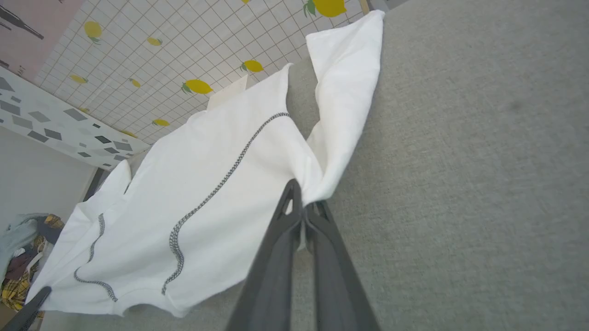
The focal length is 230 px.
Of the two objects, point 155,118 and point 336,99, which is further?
point 155,118

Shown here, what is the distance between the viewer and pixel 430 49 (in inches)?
8.49

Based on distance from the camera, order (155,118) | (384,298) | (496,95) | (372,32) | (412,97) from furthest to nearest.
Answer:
(155,118)
(372,32)
(412,97)
(496,95)
(384,298)

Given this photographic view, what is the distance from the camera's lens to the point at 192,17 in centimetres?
70.8

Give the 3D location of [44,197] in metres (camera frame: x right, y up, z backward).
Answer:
(-1.749, -0.233, -1.503)

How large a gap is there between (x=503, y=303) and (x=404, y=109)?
5.80 inches

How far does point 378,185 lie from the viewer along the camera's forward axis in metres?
0.18

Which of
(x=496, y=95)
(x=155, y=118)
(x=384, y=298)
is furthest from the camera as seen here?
(x=155, y=118)

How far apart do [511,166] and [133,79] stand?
1.16 meters

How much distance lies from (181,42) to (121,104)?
19.50 inches

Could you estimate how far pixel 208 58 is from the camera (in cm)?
83.5

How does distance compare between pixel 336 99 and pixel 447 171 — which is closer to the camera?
pixel 447 171

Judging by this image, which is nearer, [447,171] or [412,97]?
[447,171]

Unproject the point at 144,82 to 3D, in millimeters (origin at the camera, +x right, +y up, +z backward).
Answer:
(-616, 337, -918)

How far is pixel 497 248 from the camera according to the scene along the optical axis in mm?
129

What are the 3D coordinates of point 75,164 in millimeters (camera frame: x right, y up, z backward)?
(-1693, -5, -1693)

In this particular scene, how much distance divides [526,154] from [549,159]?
12 millimetres

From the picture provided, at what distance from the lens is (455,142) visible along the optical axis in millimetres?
164

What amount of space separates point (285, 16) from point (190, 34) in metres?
0.33

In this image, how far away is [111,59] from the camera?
825 millimetres

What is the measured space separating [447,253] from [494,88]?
0.13 meters

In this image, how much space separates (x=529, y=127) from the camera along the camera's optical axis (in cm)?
14.7

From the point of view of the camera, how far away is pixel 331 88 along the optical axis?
195 mm
